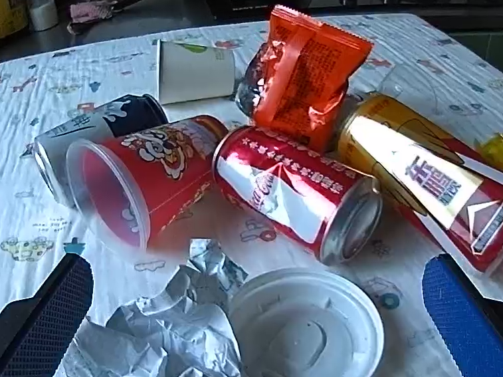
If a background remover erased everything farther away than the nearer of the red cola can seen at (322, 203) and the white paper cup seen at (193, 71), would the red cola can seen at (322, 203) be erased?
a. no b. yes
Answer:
a. no
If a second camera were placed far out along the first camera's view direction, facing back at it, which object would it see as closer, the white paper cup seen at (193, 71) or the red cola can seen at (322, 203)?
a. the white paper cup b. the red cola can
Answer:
a. the white paper cup
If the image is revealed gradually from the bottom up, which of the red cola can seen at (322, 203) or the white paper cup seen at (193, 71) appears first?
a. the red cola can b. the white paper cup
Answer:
a. the red cola can
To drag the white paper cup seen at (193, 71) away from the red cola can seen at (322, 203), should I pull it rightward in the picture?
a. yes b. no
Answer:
b. no
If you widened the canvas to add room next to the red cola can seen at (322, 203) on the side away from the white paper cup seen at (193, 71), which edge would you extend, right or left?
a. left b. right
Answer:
b. right
